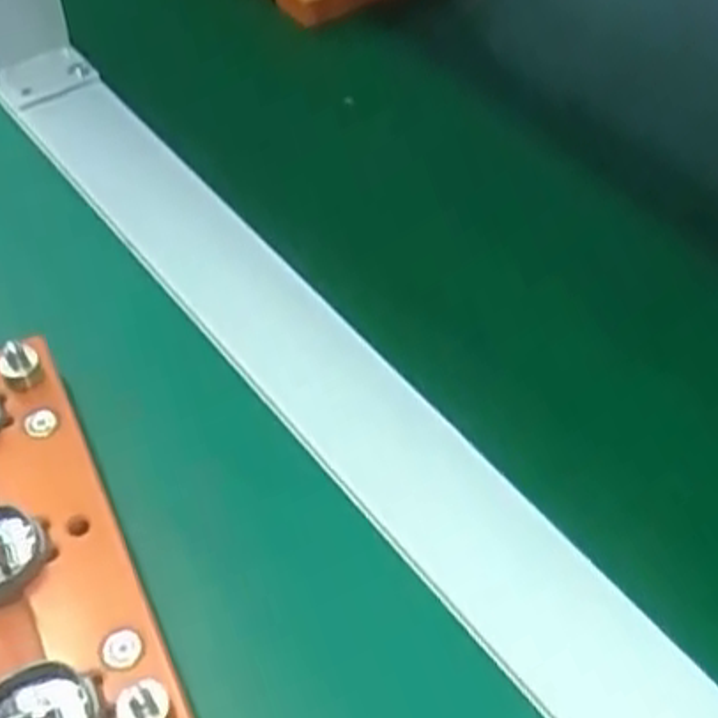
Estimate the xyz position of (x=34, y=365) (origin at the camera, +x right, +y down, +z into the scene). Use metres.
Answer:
(-0.098, 0.002, 0.325)

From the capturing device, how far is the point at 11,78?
1.489 ft

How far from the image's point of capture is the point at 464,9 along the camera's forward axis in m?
0.580

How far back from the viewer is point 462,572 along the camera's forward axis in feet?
1.074

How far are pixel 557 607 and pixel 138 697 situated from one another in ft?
0.412

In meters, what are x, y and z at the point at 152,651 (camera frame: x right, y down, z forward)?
(-0.053, 0.075, 0.277)

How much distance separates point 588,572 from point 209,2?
0.460m

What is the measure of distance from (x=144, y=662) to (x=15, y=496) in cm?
6.7

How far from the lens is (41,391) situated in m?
0.329

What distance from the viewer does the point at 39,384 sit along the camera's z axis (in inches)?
12.95

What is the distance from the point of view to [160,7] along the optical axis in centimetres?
61.0

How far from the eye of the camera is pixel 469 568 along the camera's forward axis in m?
0.326

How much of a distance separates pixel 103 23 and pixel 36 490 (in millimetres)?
358

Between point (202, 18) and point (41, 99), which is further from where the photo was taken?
point (202, 18)

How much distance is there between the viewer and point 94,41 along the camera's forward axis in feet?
1.965

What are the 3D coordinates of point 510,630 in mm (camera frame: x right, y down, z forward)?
(44, 79, 316)

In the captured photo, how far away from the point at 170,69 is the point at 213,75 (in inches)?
1.67

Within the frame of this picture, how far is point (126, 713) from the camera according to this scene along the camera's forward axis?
255mm

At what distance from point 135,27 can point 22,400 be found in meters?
0.353
